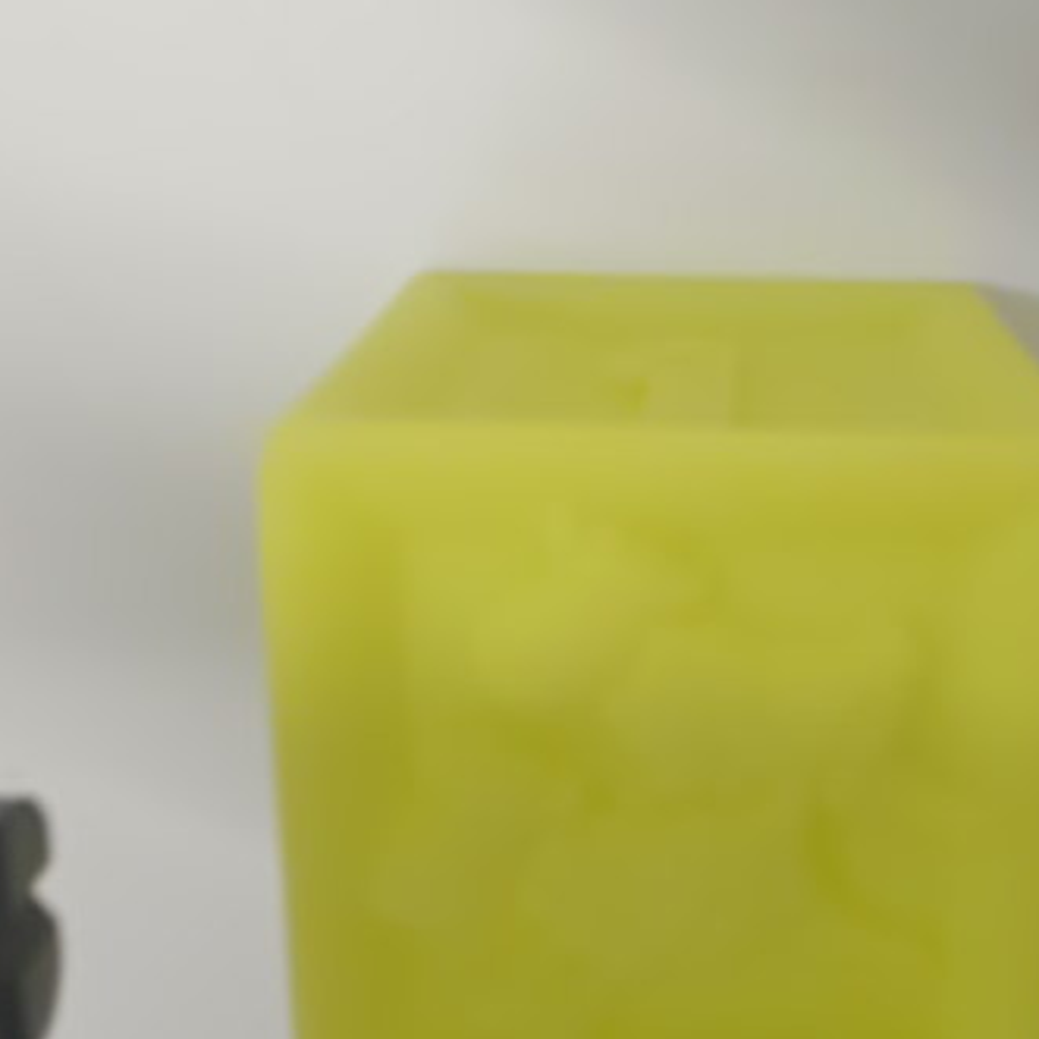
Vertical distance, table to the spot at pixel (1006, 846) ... 5 cm.
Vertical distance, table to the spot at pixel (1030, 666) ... 5 cm.
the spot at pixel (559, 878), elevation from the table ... 5 cm.
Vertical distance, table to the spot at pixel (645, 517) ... 5 cm.
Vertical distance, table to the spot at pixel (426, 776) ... 5 cm.
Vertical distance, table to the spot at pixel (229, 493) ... 0 cm.
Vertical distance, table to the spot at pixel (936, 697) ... 5 cm.
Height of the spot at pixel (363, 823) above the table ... 5 cm.
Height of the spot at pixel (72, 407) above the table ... 0 cm.
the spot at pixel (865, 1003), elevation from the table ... 5 cm.
